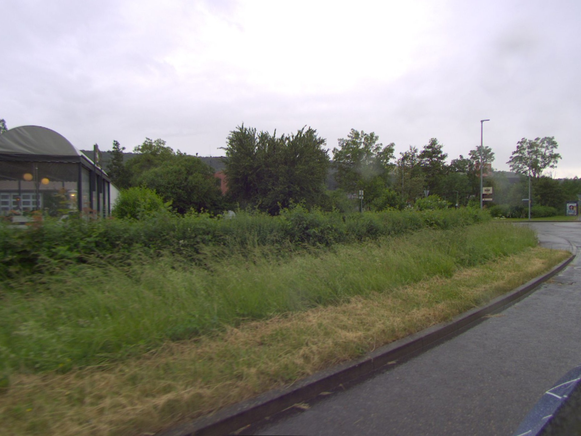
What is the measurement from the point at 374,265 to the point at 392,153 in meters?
63.3

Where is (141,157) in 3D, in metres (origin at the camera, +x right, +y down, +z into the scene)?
(-26.74, -10.39, 62.84)

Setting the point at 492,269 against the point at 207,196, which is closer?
the point at 492,269

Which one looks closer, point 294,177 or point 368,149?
point 294,177

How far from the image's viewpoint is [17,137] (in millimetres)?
12345

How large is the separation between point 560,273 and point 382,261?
6.57 metres

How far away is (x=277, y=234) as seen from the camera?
674 cm

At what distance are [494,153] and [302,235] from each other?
81767mm

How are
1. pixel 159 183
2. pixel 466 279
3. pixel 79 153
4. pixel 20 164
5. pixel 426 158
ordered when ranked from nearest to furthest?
pixel 466 279
pixel 20 164
pixel 79 153
pixel 159 183
pixel 426 158

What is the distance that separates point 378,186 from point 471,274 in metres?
45.8

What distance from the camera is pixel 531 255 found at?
11.9 m

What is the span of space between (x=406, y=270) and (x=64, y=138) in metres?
12.7

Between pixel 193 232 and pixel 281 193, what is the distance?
1897 cm

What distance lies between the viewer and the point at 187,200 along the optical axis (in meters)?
23.0

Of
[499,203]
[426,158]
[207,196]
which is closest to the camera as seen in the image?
[207,196]

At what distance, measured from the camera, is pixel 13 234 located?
4682 millimetres

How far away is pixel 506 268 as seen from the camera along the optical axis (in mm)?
9060

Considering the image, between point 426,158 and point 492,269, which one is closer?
point 492,269

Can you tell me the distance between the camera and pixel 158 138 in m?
68.5

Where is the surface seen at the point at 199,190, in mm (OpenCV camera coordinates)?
(-5875, -1714, 22810)

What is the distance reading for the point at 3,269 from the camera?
4.45 m

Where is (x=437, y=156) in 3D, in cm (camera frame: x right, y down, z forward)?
(3099, -1246, 7823)

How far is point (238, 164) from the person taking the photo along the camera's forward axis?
24.9 metres
